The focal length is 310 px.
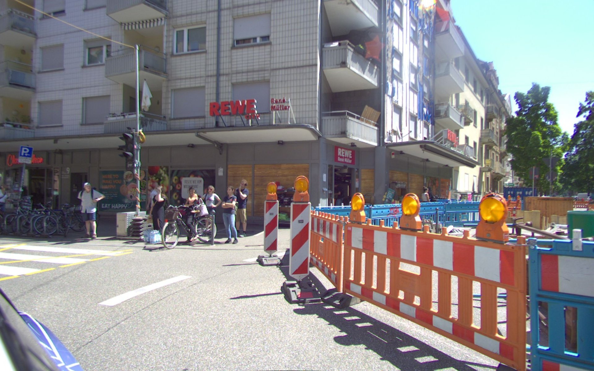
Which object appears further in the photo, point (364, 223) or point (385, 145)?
point (385, 145)

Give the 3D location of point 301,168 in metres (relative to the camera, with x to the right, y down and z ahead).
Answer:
(0.35, -0.61, 12.29)

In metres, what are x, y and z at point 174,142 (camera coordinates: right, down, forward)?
(-4.96, -1.72, 13.03)

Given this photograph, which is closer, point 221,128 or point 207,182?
point 221,128

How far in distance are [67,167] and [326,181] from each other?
1316cm

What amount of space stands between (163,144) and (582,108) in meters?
45.6

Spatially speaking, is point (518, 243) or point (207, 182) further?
point (207, 182)

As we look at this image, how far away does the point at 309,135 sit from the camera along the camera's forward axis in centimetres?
1127

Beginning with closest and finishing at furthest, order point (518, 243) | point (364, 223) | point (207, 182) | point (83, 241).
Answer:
point (364, 223) < point (83, 241) < point (518, 243) < point (207, 182)

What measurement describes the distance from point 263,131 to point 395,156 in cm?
711

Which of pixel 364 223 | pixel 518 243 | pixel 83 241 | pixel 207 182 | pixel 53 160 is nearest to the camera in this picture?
pixel 364 223

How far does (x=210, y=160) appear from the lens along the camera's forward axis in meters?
13.4

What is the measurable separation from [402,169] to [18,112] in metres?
21.0

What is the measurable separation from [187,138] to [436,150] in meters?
10.8

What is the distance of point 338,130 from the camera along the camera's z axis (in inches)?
480

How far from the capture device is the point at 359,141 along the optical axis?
1265 cm

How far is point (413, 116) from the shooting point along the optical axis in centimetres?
1692

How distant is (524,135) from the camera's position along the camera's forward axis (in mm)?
32888

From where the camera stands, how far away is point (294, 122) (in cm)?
1198

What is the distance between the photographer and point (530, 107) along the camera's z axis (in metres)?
32.3

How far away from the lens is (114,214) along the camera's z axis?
1466 centimetres

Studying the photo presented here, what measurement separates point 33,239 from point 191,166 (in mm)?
5911

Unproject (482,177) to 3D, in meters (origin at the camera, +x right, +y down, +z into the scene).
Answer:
(20.66, -0.73, 33.54)
